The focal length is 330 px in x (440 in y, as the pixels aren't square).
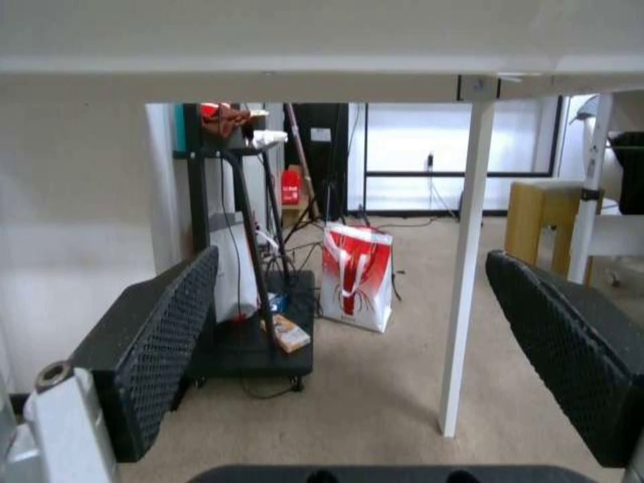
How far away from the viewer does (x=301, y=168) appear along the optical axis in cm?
288.0

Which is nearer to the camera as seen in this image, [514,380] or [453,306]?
[453,306]

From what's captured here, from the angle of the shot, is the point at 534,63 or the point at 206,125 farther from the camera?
the point at 206,125

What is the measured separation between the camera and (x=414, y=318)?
1.485 metres

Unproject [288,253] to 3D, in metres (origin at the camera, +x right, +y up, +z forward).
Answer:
(-0.224, -0.049, 2.149)

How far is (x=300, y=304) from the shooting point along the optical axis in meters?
1.388

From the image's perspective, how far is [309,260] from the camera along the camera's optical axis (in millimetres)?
2058

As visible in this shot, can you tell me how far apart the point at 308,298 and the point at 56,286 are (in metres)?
0.864

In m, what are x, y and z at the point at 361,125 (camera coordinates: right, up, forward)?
(0.335, 0.783, 2.868)

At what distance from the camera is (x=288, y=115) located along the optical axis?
277.3 centimetres

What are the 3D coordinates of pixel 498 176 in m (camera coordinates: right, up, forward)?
(1.503, 0.433, 2.782)

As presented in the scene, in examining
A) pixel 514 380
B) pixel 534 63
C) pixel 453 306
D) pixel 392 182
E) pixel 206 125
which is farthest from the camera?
pixel 392 182

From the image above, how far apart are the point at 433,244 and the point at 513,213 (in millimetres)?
611

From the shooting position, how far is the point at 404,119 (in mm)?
2890

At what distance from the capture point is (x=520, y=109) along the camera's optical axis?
2.837 metres

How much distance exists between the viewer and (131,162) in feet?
2.768

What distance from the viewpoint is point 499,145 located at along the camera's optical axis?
294.5 cm

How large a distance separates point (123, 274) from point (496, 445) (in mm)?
1095

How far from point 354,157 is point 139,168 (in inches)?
89.06

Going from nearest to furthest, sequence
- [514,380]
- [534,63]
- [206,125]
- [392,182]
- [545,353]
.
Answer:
[545,353] < [534,63] < [206,125] < [514,380] < [392,182]

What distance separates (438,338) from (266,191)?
118.3 cm

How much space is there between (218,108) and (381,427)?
2.810 feet

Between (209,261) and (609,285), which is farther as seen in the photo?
(609,285)
